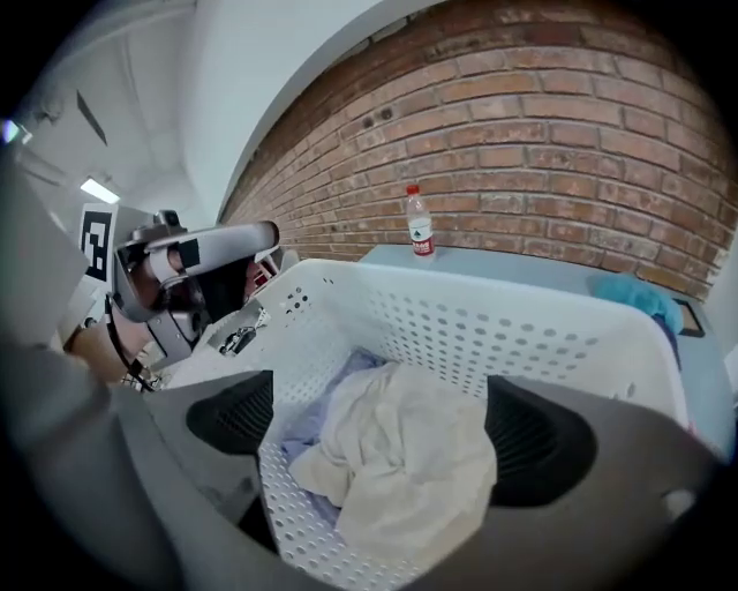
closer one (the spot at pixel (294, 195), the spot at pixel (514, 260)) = spot at pixel (514, 260)
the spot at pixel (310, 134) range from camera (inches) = 21.3
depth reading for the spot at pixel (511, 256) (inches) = 16.7
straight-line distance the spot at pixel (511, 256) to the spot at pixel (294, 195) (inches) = 41.2
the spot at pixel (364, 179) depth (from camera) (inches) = 22.3
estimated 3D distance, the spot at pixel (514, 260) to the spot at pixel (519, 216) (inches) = 4.8
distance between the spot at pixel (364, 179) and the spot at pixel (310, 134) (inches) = 12.5
